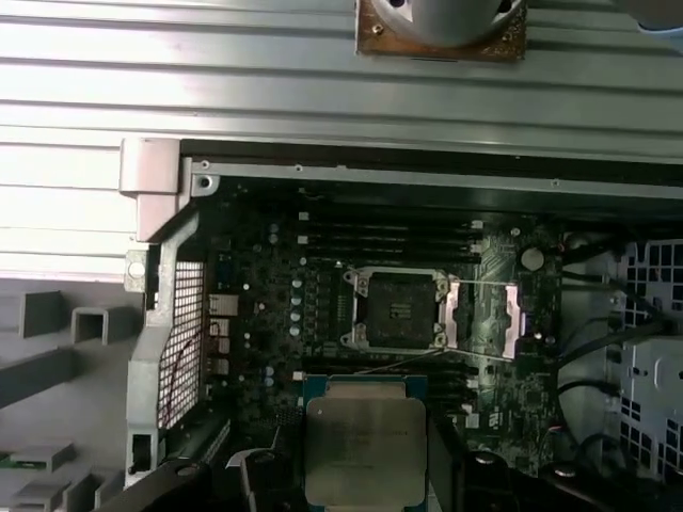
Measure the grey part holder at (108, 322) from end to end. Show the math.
Physical span ≈ 5.1 cm
Edges: (72, 325), (134, 325)
Apparent span = 134 - 72 = 62 px
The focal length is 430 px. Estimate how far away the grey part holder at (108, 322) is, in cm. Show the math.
Distance = focal length · physical span / apparent span = 430 · 5.1 / 62 = 35.4 cm
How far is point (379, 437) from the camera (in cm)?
14.9
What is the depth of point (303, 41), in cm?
39.8
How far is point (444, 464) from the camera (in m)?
0.12
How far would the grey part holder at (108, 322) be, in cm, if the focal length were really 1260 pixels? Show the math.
Distance = focal length · physical span / apparent span = 1260 · 5.1 / 62 = 103.6 cm
